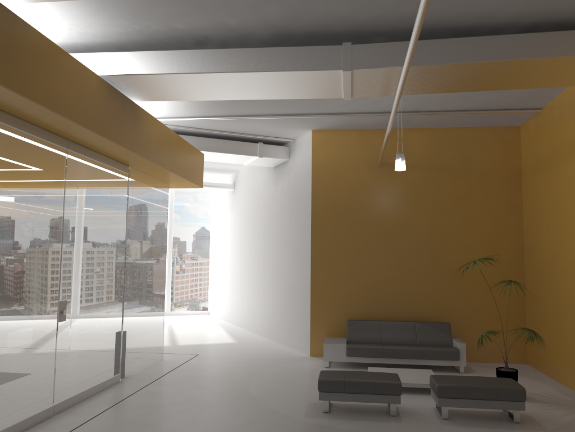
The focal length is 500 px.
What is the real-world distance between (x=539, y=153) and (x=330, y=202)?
12.6 feet

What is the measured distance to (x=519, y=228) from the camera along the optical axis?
946 centimetres

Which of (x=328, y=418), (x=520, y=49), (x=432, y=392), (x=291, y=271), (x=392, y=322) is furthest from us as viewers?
(x=291, y=271)

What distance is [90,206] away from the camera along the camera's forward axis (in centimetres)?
668

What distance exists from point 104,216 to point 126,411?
265 centimetres

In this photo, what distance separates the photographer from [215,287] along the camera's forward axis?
650 inches

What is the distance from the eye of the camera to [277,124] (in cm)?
972

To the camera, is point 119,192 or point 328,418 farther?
point 119,192

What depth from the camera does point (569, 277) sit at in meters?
7.47

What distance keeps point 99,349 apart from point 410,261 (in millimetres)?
5777

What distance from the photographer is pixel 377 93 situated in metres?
6.47

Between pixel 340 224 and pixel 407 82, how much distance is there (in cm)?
421

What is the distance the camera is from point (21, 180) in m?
5.28

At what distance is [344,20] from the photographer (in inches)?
218

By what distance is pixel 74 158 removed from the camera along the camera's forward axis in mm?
6282

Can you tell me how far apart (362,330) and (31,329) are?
18.7 feet

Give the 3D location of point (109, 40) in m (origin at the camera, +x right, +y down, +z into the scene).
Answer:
(-2.19, -2.15, 6.12)

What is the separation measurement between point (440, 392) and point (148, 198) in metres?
5.52

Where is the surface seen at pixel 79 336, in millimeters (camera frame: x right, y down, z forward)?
(-2676, 1549, 6406)

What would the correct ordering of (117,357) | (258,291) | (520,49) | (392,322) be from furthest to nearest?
(258,291) > (392,322) > (117,357) > (520,49)

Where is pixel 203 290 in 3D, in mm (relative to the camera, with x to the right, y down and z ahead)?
(-2888, 2560, 17133)

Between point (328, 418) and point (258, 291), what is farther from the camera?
point (258, 291)

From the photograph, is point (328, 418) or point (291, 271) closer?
point (328, 418)
